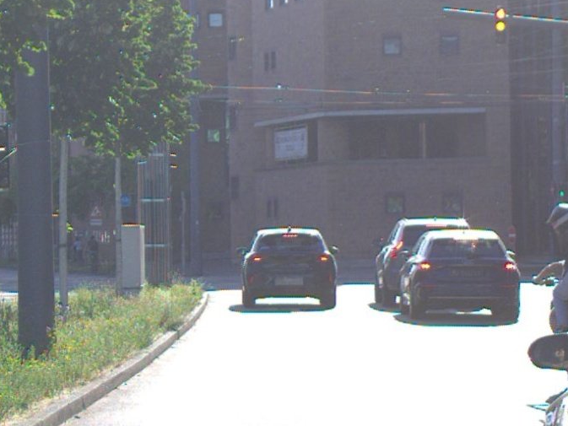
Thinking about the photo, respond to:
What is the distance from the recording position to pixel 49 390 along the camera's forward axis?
22.8 metres

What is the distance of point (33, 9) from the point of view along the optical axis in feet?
82.6

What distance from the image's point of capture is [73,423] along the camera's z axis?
68.0ft

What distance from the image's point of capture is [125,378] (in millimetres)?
26231

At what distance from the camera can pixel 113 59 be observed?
119 feet

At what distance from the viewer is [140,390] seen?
2607cm

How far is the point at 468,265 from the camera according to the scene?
46.3 meters

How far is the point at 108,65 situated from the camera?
36.2m
